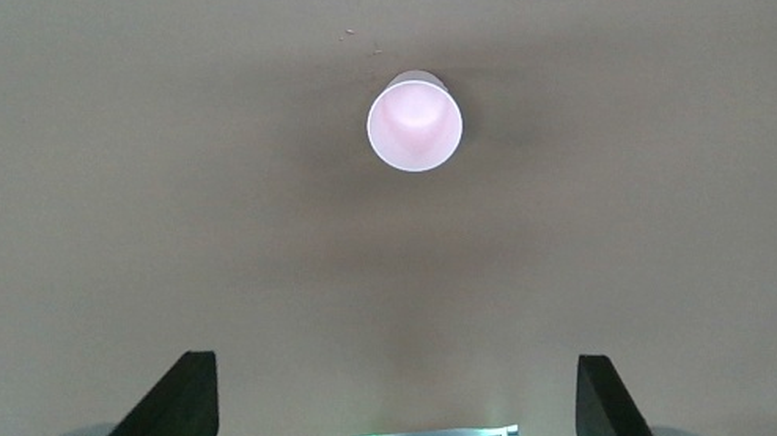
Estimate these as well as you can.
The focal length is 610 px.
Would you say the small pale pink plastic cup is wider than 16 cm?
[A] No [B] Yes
[A] No
